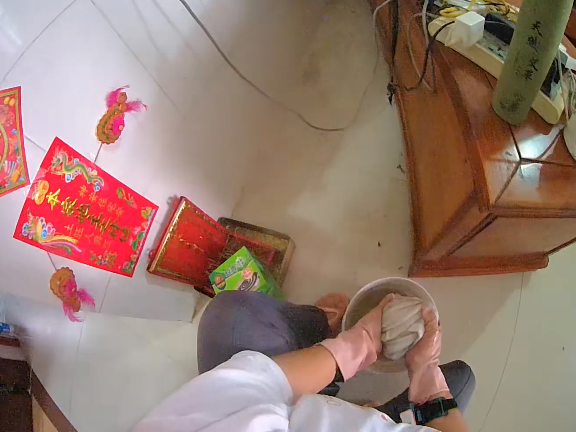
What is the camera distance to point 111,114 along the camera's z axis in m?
0.384

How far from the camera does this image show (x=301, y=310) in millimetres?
565

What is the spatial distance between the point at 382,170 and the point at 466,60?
56.1 cm

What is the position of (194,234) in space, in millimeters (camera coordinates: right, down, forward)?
(-253, 51, 704)

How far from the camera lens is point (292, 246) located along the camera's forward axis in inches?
30.76

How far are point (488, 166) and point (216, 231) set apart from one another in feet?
2.319

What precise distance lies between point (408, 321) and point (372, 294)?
0.123 meters

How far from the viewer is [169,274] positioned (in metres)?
0.643

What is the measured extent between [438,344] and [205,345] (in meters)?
0.400

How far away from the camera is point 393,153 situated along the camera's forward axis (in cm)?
86.8

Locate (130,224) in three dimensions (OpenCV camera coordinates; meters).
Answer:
(-0.342, 0.018, 0.518)

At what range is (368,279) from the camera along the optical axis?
2.440 ft

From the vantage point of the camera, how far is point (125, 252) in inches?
20.27

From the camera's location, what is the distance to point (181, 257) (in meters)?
0.672

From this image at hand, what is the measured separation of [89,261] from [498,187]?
0.665 m

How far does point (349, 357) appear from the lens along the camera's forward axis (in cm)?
38.1

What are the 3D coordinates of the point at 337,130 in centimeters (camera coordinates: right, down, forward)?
(17.0, -28.8, 87.4)
